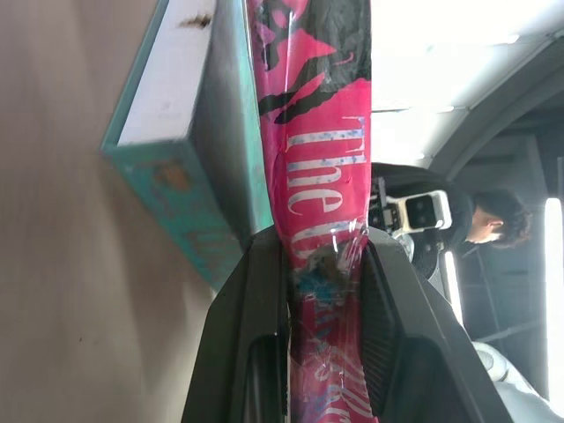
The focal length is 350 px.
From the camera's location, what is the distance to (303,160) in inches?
2.59

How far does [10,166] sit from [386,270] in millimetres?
84

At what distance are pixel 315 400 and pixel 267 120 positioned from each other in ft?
0.21

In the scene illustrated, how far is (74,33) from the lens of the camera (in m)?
0.10

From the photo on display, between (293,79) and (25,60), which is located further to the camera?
(25,60)

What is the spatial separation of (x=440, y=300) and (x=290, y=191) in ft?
0.11

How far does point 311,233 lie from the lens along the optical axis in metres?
0.07

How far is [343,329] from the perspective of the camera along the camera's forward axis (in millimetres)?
76

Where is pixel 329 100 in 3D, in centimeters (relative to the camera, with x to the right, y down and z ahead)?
(0.9, -2.1, 6.3)

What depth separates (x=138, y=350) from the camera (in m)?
0.12

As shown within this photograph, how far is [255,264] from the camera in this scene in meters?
0.07

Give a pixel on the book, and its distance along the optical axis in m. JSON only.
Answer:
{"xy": [317, 175], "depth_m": 0.066}

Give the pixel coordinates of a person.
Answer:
(493, 220)

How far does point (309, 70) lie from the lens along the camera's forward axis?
0.06 m

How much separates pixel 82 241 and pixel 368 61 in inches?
3.35

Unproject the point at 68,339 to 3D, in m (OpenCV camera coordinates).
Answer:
(-0.055, 0.032, 0.088)

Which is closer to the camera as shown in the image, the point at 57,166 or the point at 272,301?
the point at 272,301

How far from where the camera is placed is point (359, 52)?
2.47 inches
